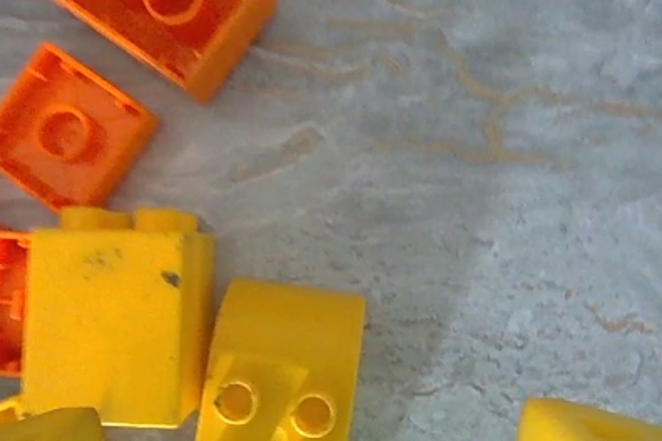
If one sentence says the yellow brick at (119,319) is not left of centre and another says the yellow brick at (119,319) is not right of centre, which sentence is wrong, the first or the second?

the first

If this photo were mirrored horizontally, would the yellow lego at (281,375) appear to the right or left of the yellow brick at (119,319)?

left

